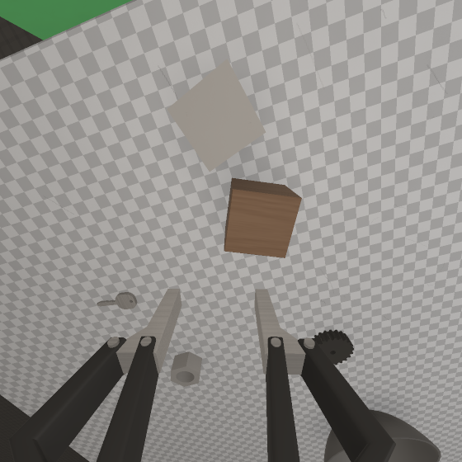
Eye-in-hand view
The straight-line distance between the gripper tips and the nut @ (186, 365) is 190 mm.
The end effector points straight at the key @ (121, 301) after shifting 121 mm left and 77 mm down.
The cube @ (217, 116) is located 115 mm from the end effector's fingertips.
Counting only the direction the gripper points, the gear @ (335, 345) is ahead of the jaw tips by 73 mm.
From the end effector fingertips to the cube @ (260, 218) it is 63 mm.
